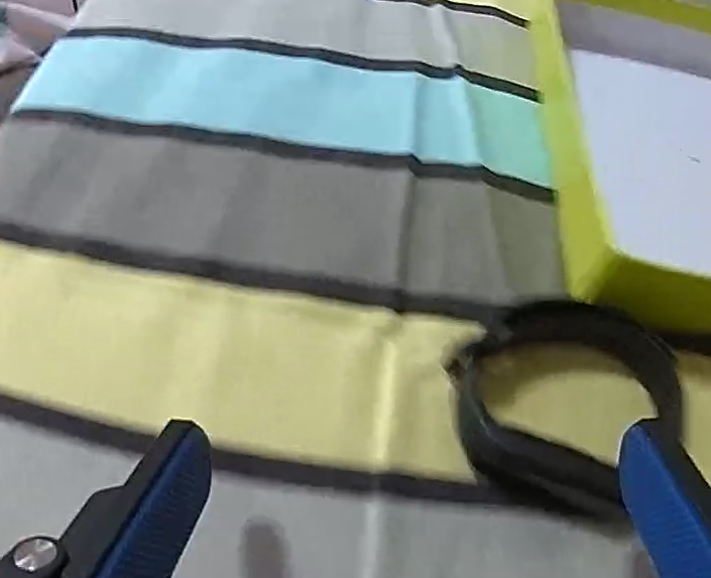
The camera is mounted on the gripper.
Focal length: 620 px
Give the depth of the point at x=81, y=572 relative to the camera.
approximately 0.074 m
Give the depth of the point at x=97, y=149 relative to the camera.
approximately 0.194 m
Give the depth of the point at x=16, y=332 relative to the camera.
approximately 0.158 m
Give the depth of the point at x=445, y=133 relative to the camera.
approximately 0.209 m
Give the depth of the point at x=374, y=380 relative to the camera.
approximately 0.160 m
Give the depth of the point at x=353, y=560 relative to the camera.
approximately 0.136 m
